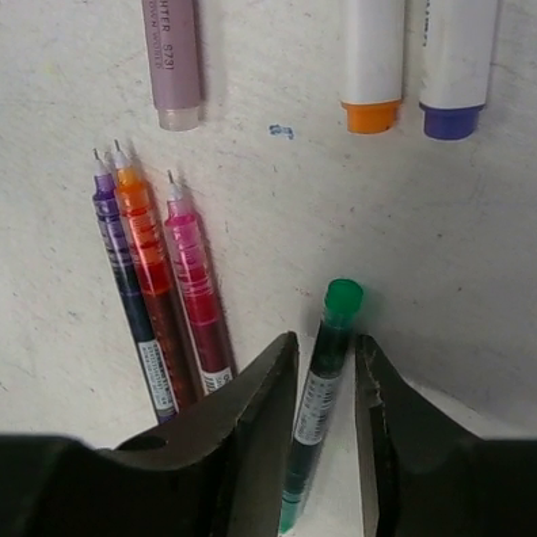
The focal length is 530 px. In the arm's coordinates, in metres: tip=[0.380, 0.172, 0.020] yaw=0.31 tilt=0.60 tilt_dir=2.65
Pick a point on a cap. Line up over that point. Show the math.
Cap: at (445, 124)
Where the gripper would land: (325, 346)
Error right in the image ≈ 0.030 m
Error up in the image ≈ 0.064 m
Image right, in the arm's axes = (cos(yaw), sin(yaw)) = (cos(0.31), sin(0.31)) = (0.952, 0.305)
Image up, in the arm's axes = (-sin(yaw), cos(yaw)) = (-0.305, 0.952)
Move = error right × image right + error up × image up = 0.030 × (0.952, 0.305) + 0.064 × (-0.305, 0.952) = (0.009, 0.070) m
Target = tip + move = (0.380, 0.172) + (0.009, 0.070) = (0.389, 0.242) m
Distance to move = √(0.009² + 0.070²) = 0.071 m
Already lined up (within 0.02 m)? 0.071 ≥ 0.02, so no
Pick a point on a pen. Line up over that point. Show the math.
Pen: at (342, 303)
Where the gripper would land: (325, 346)
Error right in the image ≈ 0.005 m
Error up in the image ≈ 0.015 m
Image right, in the arm's axes = (cos(yaw), sin(yaw)) = (cos(0.31), sin(0.31)) = (0.952, 0.305)
Image up, in the arm's axes = (-sin(yaw), cos(yaw)) = (-0.305, 0.952)
Move = error right × image right + error up × image up = 0.005 × (0.952, 0.305) + 0.015 × (-0.305, 0.952) = (0.000, 0.016) m
Target = tip + move = (0.380, 0.172) + (0.000, 0.016) = (0.380, 0.188) m
Distance to move = √(0.000² + 0.016²) = 0.016 m
Already lined up (within 0.02 m)? 0.016 < 0.02, so yes
